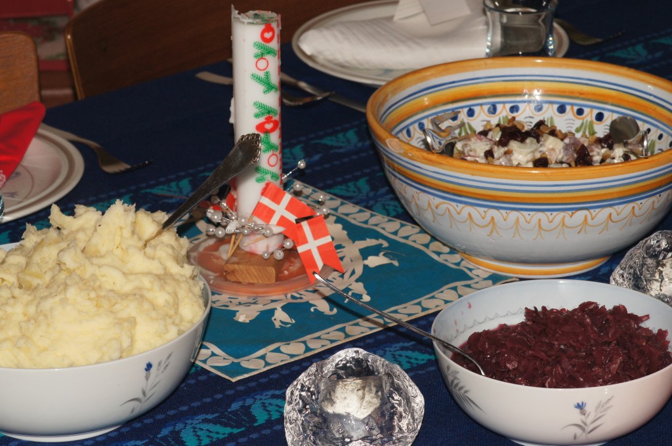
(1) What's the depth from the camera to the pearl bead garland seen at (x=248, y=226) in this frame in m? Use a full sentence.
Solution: Looking through the camera, the pearl bead garland seen at (x=248, y=226) is about 1.39 m away.
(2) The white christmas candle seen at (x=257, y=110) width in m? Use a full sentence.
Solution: A grasp on the white christmas candle seen at (x=257, y=110) requires a jaw opening of about 0.05 m.
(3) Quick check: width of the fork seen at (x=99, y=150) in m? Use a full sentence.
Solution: The true width of the fork seen at (x=99, y=150) is 0.02 m.
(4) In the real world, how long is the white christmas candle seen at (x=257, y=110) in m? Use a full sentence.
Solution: The longest side of the white christmas candle seen at (x=257, y=110) is approximately 0.25 m.
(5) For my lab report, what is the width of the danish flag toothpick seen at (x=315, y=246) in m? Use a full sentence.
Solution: The breadth of the danish flag toothpick seen at (x=315, y=246) is about 0.04 m.
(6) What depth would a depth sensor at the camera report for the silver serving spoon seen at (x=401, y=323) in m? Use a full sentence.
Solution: The silver serving spoon seen at (x=401, y=323) sits 1.20 m from the camera.
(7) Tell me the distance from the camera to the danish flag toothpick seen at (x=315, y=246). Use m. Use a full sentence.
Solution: The distance from the camera to the danish flag toothpick seen at (x=315, y=246) is 1.39 m.
